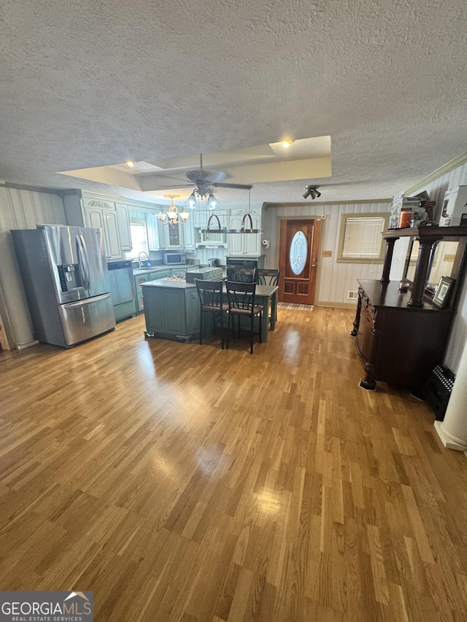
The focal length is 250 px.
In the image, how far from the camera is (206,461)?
1.82m

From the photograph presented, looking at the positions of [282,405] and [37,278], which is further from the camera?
[37,278]

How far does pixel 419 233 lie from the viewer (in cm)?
224

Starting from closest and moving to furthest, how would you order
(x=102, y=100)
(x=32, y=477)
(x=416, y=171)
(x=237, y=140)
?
(x=102, y=100)
(x=32, y=477)
(x=237, y=140)
(x=416, y=171)

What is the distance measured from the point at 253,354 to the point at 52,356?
2.83 m

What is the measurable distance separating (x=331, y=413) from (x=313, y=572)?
49.9 inches

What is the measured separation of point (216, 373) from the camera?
9.84 ft

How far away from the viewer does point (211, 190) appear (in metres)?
3.15

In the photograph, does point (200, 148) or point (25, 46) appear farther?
point (200, 148)

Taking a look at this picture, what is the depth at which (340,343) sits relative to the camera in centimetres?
389

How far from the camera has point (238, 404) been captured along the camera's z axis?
2453 millimetres

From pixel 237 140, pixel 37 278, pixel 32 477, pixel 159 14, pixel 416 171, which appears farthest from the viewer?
pixel 37 278

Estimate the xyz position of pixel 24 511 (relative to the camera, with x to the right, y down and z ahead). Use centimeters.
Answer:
(-125, 120, 149)

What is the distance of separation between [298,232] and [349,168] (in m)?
3.06

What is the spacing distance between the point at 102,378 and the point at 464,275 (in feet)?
12.5

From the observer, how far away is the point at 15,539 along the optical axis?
4.42 ft

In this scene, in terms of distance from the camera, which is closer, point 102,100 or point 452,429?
point 102,100

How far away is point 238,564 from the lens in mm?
1241

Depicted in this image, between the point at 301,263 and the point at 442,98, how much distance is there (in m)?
4.66

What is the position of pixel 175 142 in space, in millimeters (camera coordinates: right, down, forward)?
(-493, -1431, 2109)

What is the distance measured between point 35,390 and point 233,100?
325cm

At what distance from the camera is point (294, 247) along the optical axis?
6.01 meters

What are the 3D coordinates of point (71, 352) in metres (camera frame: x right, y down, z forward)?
(-2.36, 0.61, 3.62)
